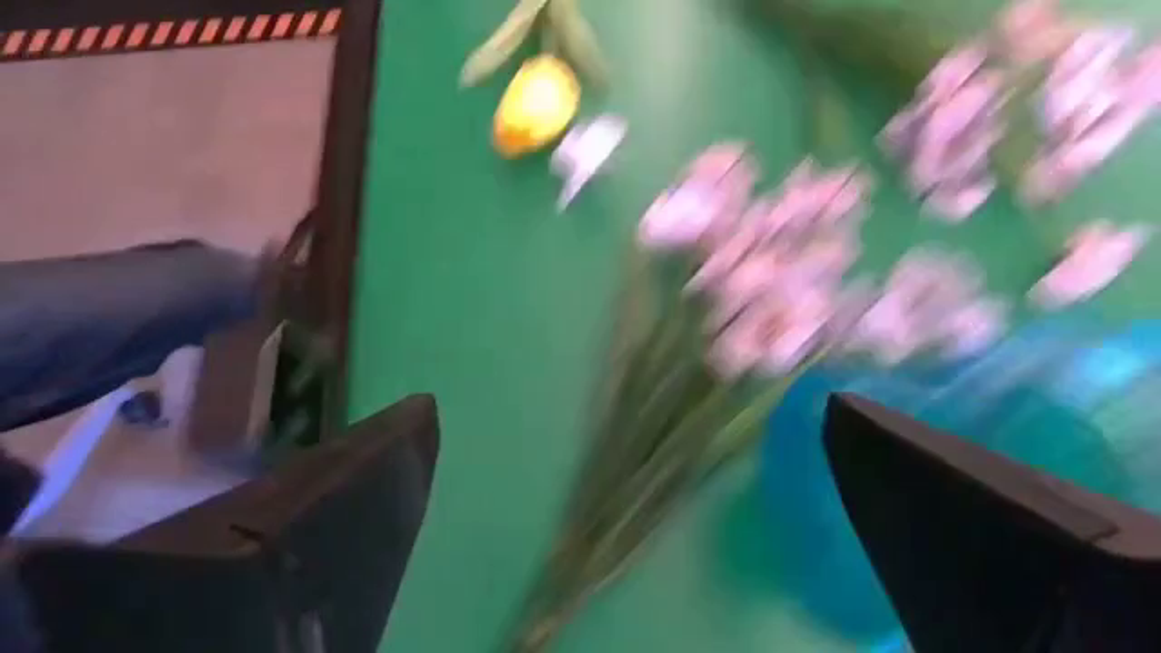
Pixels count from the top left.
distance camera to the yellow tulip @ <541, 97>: 26.8cm
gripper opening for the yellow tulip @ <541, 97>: 3.1cm
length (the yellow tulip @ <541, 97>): 5.3cm
